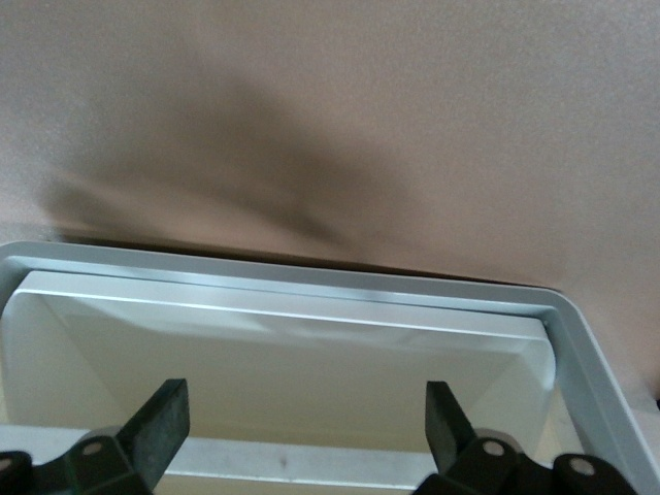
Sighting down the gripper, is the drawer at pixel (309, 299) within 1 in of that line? No.
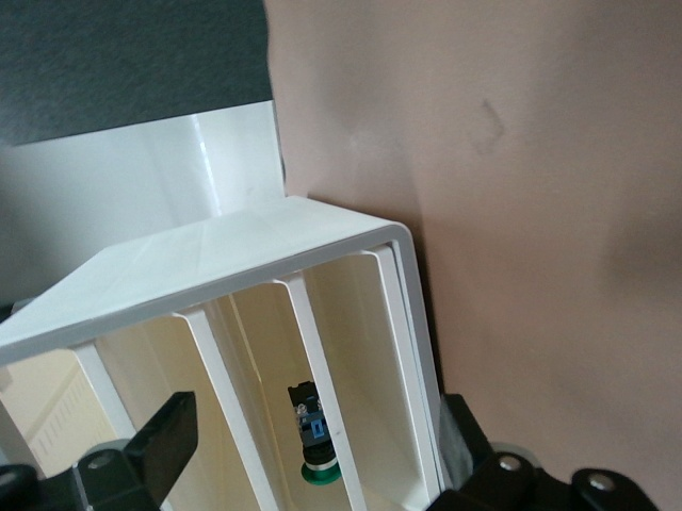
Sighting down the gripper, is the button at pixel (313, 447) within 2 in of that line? No.
